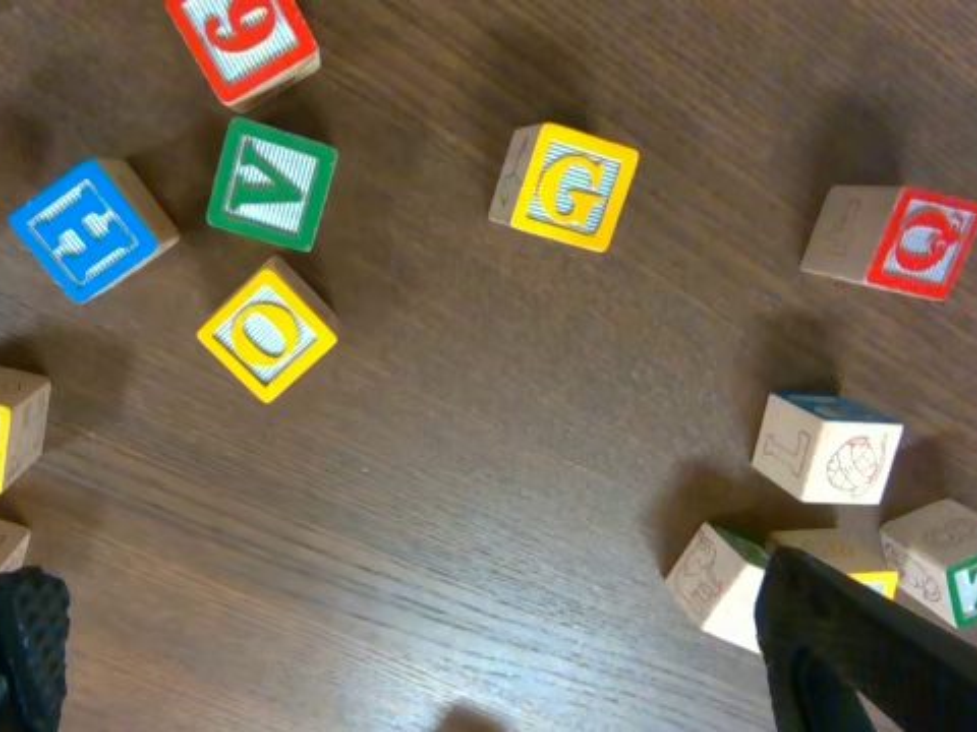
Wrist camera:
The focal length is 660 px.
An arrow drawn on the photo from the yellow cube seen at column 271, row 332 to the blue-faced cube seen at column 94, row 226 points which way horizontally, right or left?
left
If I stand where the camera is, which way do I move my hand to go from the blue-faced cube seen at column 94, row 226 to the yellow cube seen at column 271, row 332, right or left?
right
